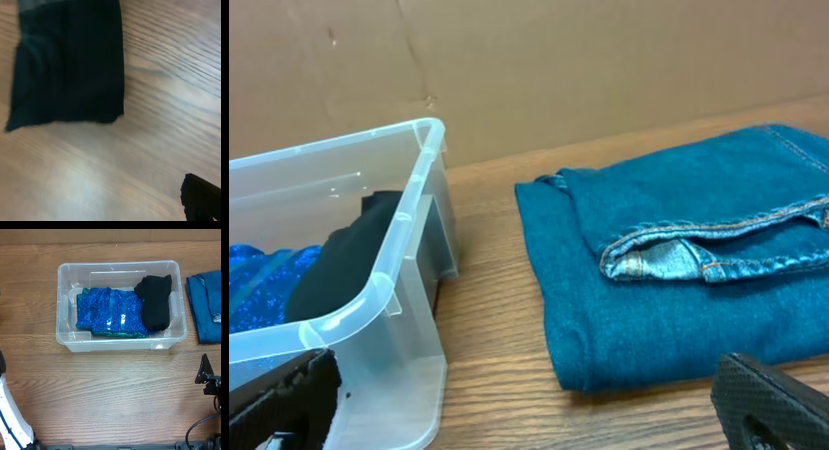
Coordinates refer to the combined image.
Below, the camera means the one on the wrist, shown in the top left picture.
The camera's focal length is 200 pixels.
<question>How far left or right of the fingertips is the dark cloth @ <68, 67>?</question>
<answer>left: 16 mm</answer>
<question>wrist cam: the dark cloth @ <68, 67> above or below the jaws' center line, how far</question>
<answer>up: 22 mm</answer>
<question>Does the TCP fall short of the dark cloth @ <68, 67> after 200 mm along its heading? (Y/N)</question>
<answer>N</answer>
